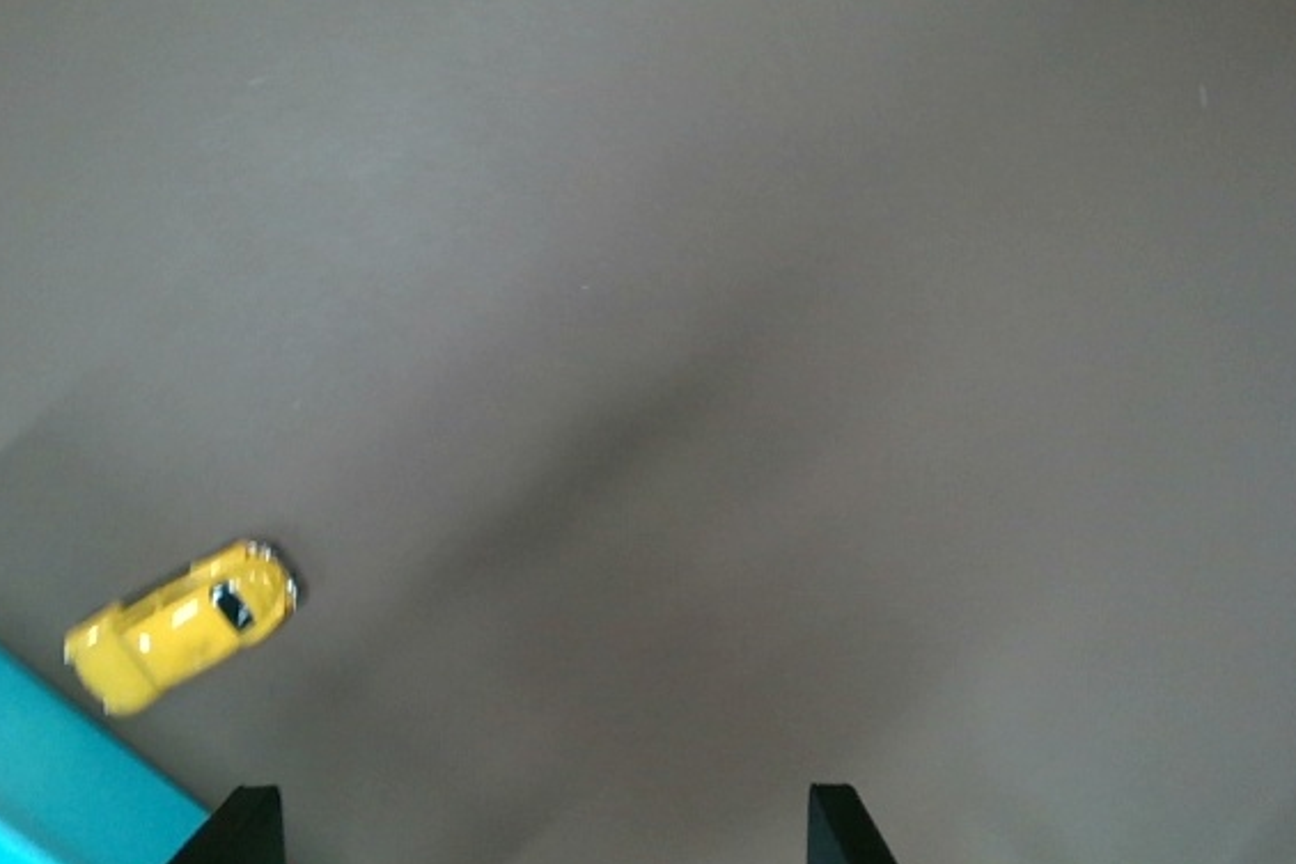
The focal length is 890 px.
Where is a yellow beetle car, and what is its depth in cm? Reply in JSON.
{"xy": [166, 633], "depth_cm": 40.6}
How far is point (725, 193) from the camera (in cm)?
42.4
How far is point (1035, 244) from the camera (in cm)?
45.8
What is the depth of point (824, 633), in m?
0.492
